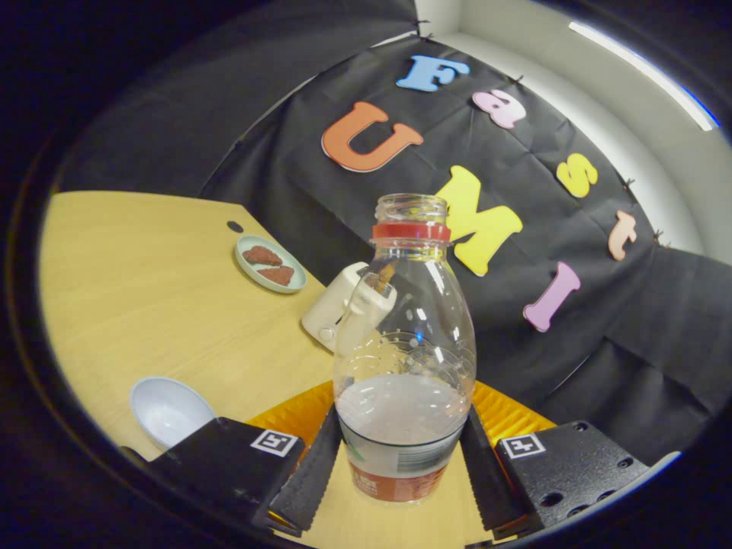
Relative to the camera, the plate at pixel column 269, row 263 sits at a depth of 58.2 cm.
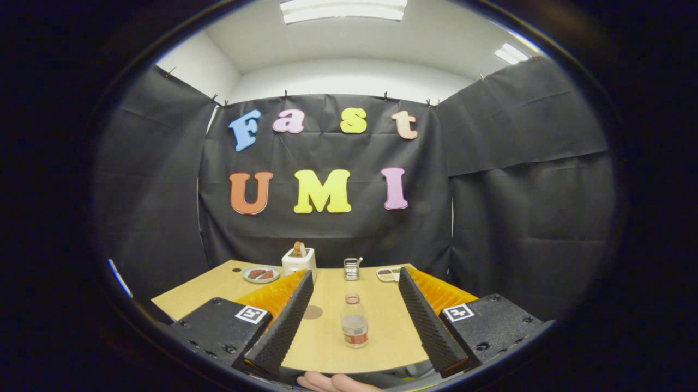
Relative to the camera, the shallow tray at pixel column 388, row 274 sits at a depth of 80.6 cm.
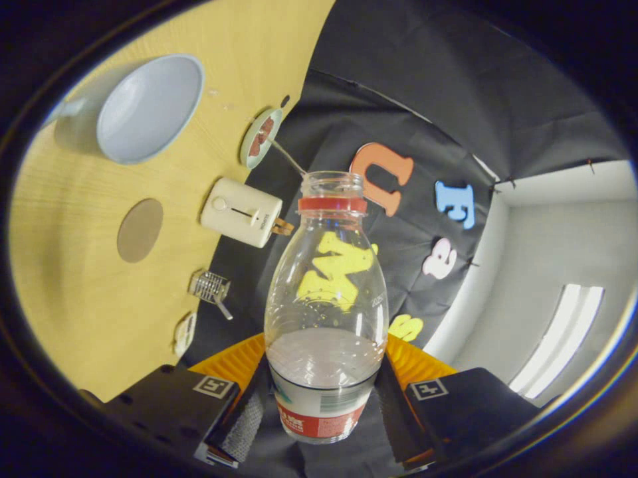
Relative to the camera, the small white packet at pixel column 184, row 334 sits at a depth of 53.7 cm.
